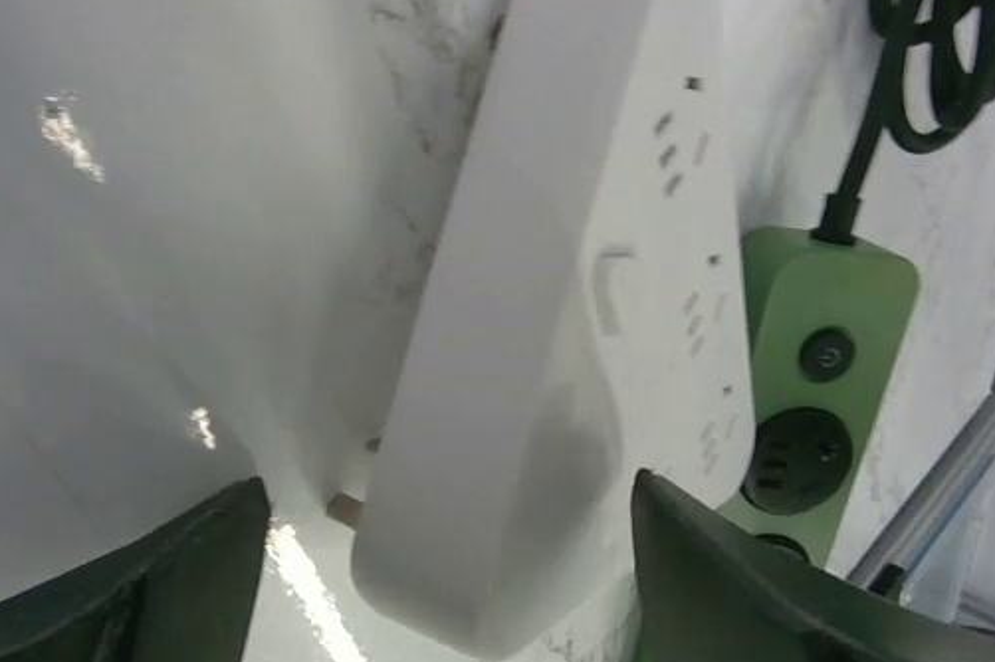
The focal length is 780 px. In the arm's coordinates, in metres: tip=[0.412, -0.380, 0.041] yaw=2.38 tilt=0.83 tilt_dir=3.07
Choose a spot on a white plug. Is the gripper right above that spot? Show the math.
White plug: pixel (577, 355)
Spot straight below the gripper: (440, 490)
Error right in the picture: about 0.015 m
Error up in the picture: about 0.029 m
Picture right, in the arm's axes = (cos(yaw), sin(yaw)) = (cos(2.38), sin(2.38)) = (-0.724, 0.690)
Picture up, in the arm's axes = (-sin(yaw), cos(yaw)) = (-0.690, -0.724)
Move = error right * picture right + error up * picture up = 0.015 * (-0.724, 0.690) + 0.029 * (-0.690, -0.724) = (-0.031, -0.011) m
New position = tip + move = (0.412, -0.380) + (-0.031, -0.011) = (0.381, -0.391) m
Length of the move = sqrt((-0.031)^2 + (-0.011)^2) = 0.033 m
Lined up (within 0.02 m)? 0.033 >= 0.02, so no
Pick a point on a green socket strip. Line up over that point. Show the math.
Green socket strip: pixel (827, 306)
Spot straight below the gripper: (440, 490)
Error right in the picture: about 0.135 m
Error up in the picture: about 0.013 m
Picture right, in the arm's axes = (cos(yaw), sin(yaw)) = (cos(2.38), sin(2.38)) = (-0.724, 0.690)
Picture up, in the arm's axes = (-sin(yaw), cos(yaw)) = (-0.690, -0.724)
Move = error right * picture right + error up * picture up = 0.135 * (-0.724, 0.690) + 0.013 * (-0.690, -0.724) = (-0.107, 0.084) m
New position = tip + move = (0.412, -0.380) + (-0.107, 0.084) = (0.305, -0.296) m
Length of the move = sqrt((-0.107)^2 + 0.084^2) = 0.136 m
Lined up before the move (within 0.02 m)? 0.136 >= 0.02, so no
